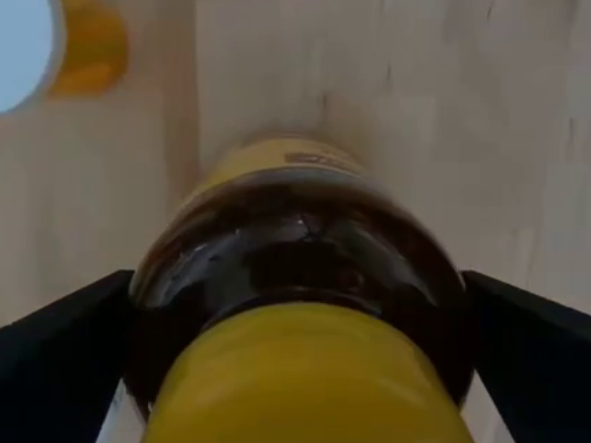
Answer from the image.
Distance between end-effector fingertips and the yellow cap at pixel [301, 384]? ~0.055 meters
